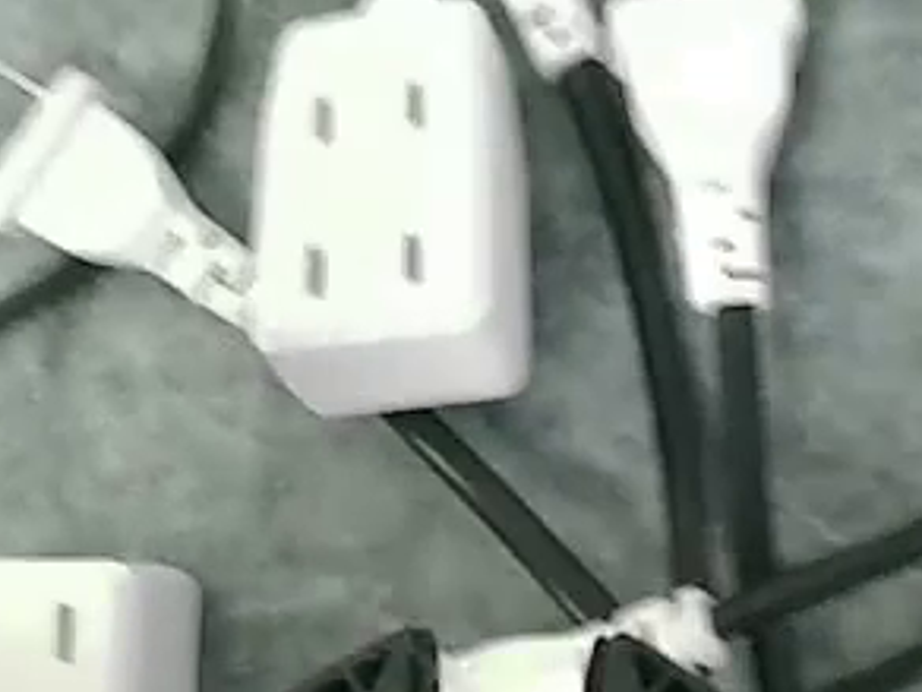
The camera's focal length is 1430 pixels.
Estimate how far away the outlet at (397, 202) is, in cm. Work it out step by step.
Real size ~ 3.3 cm
Edge pixels: (257, 202), (525, 202)
Size in the image = 525 - 257 = 268 px
Distance = focal length * real size / size in the image = 1430 * 3.3 / 268 = 17.6 cm
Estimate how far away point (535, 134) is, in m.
0.19
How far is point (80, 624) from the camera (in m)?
0.18
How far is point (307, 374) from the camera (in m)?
0.18
